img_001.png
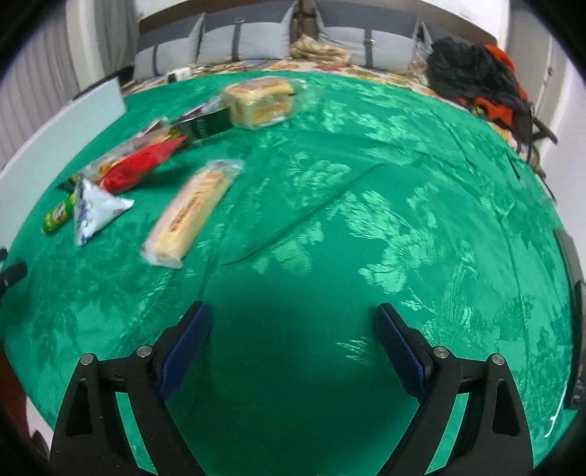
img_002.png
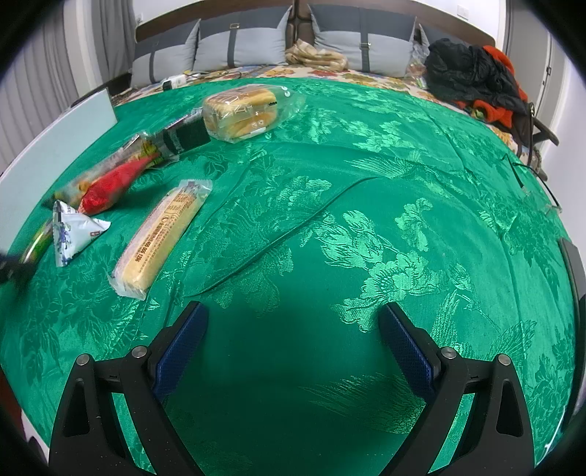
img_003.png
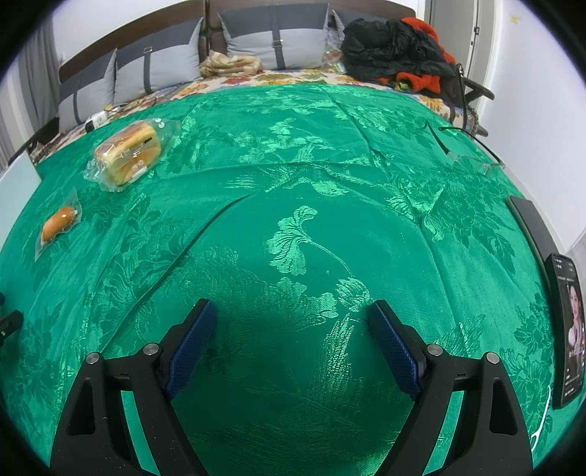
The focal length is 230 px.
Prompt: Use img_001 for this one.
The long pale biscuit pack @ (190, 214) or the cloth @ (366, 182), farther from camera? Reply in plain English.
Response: The cloth lies farther out.

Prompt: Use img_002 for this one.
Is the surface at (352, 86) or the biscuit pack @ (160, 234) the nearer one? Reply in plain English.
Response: Should be the biscuit pack @ (160, 234).

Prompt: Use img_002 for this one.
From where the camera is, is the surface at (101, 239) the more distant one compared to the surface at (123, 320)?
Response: Yes.

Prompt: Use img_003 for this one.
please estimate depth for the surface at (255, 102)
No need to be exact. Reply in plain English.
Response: The surface at (255, 102) sits about 33 centimeters away.

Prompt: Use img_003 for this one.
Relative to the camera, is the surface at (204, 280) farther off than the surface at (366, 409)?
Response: Yes.

